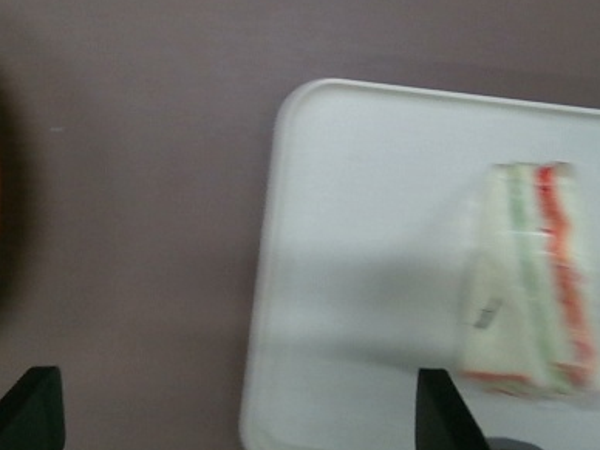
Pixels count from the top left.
### how far is it the point at (390, 399) to the point at (235, 220)
Answer in inches.
6.1 in

### So how far away from us is the point at (242, 212) in this picture in inches?
15.7 in

### Distance between the point at (466, 361) and the point at (48, 235) please
Answer in inches.
11.5 in

### Please estimate how far the point at (444, 81) lies from the point at (242, 212). Answer in inches.
6.1 in

